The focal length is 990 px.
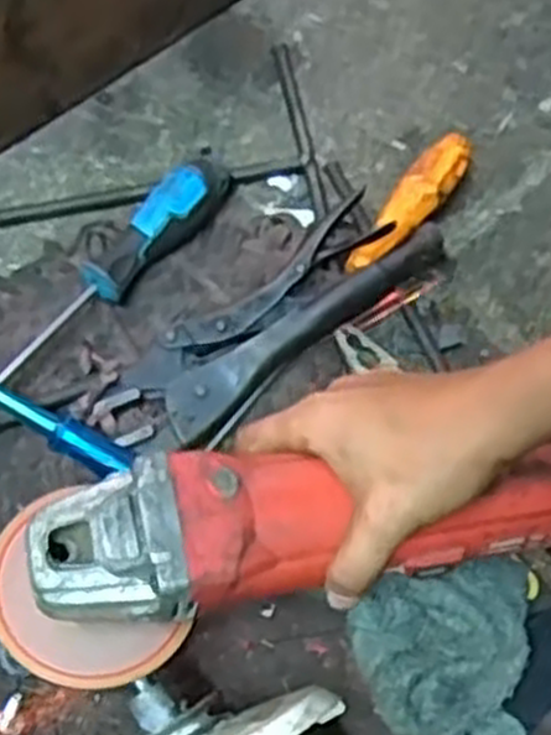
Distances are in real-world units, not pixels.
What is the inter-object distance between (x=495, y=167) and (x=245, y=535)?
1.253ft

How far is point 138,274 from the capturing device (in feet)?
2.04

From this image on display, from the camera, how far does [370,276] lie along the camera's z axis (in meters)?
0.60

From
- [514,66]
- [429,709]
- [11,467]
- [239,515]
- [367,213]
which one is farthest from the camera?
[514,66]

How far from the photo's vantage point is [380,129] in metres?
0.70

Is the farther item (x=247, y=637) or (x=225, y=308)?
(x=225, y=308)

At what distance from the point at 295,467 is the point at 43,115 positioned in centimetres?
36.3

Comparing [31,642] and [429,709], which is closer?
[31,642]

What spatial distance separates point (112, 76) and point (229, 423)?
0.27m

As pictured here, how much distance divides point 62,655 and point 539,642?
0.838 feet

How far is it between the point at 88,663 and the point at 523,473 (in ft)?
0.72

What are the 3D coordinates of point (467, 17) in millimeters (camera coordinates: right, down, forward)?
(131, -236, 744)

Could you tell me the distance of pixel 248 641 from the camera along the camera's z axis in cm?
54.3

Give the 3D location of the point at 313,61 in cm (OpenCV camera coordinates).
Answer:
(2.5, -20.5, 72.5)

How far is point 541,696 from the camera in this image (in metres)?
0.51

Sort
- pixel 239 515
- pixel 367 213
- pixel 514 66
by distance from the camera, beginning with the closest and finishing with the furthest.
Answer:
pixel 239 515
pixel 367 213
pixel 514 66

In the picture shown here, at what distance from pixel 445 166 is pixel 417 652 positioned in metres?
0.30

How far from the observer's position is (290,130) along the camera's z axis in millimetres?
698

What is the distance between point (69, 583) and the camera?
0.41 meters

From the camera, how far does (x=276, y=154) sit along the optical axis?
68.9 centimetres

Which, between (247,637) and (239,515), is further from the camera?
(247,637)

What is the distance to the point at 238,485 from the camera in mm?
416

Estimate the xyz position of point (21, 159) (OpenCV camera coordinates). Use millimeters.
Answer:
(-171, -136, 684)
